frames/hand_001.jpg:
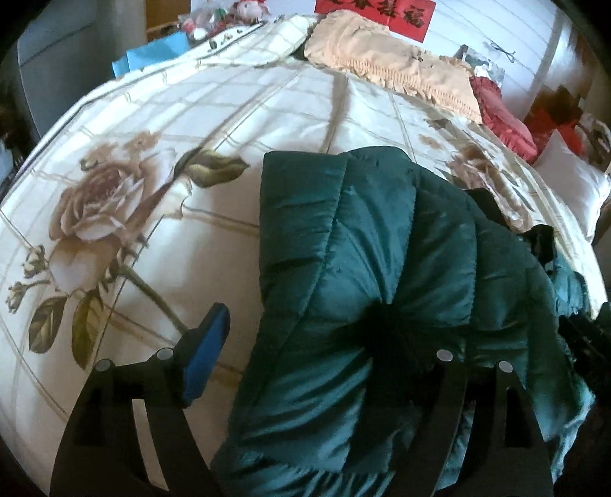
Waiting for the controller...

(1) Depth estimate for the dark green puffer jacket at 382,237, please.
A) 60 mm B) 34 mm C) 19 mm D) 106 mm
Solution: D) 106 mm
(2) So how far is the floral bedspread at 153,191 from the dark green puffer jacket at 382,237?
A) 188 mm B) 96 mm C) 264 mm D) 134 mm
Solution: A) 188 mm
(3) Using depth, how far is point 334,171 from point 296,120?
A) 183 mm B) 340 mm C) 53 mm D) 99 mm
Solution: A) 183 mm
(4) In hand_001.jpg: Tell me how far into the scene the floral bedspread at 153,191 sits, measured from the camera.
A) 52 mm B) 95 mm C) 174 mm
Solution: C) 174 mm
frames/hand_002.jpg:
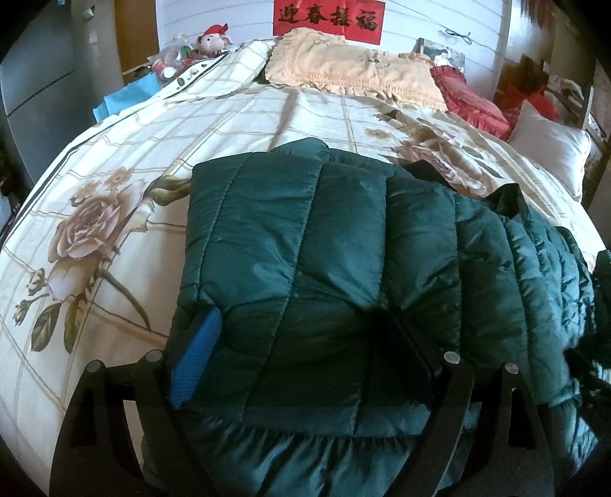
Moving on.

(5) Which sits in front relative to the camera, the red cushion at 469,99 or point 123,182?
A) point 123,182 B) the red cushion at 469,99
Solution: A) point 123,182
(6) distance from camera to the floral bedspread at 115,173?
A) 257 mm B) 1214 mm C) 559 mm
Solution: A) 257 mm
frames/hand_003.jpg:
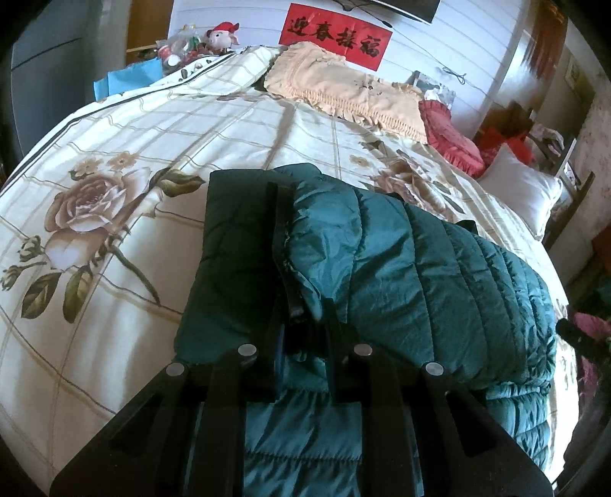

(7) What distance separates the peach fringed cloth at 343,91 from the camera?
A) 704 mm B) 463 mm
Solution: A) 704 mm
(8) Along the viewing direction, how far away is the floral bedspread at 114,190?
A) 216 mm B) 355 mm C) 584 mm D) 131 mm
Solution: A) 216 mm
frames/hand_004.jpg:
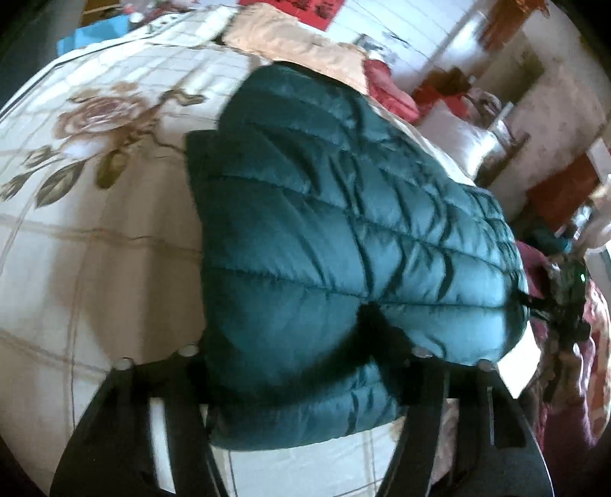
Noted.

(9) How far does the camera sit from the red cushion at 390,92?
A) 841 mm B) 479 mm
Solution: A) 841 mm
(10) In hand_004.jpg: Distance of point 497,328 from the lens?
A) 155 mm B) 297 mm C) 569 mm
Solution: A) 155 mm
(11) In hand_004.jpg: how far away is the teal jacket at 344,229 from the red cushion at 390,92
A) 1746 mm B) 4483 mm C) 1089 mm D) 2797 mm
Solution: C) 1089 mm
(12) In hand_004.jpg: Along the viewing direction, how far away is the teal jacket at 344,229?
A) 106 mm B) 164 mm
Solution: A) 106 mm
